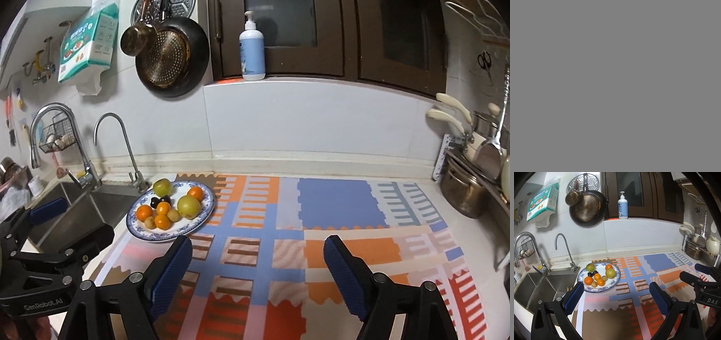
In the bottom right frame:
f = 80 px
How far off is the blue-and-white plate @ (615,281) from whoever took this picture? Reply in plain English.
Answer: The blue-and-white plate @ (615,281) has a depth from the camera of 34.4 centimeters.
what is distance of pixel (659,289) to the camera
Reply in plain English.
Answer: From the lens, pixel (659,289) is about 8.3 centimeters away.
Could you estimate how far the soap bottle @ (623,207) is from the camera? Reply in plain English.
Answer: The distance between the camera and the soap bottle @ (623,207) comes out to 39.9 centimeters.
